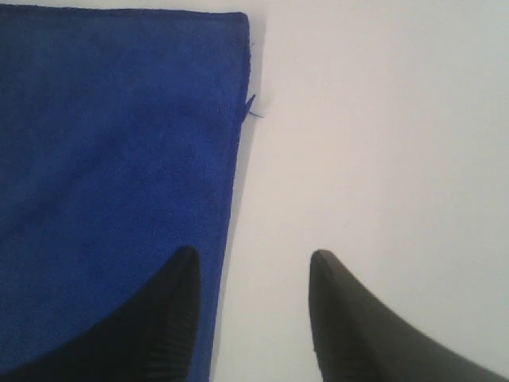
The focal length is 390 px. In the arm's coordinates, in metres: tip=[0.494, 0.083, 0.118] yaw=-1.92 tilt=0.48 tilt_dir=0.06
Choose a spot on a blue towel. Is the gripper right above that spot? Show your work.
Blue towel: pixel (122, 101)
Going straight down, the gripper lands at: (287, 244)
Offset right in the picture ≈ -0.106 m
Offset up in the picture ≈ 0.088 m
Picture right, in the arm's axes = (cos(yaw), sin(yaw)) = (cos(-1.92), sin(-1.92)) = (-0.342, -0.940)
Picture up, in the arm's axes = (-sin(yaw), cos(yaw)) = (0.940, -0.342)
Move = offset right × picture right + offset up × picture up = -0.106 × (-0.342, -0.940) + 0.088 × (0.940, -0.342) = (0.119, 0.070) m
Goal = tip + move = (0.494, 0.083) + (0.119, 0.070) = (0.613, 0.153) m
Distance to move = √(0.119² + 0.070²) = 0.138 m
Lined up (within 0.02 m)? 0.138 ≥ 0.02, so no
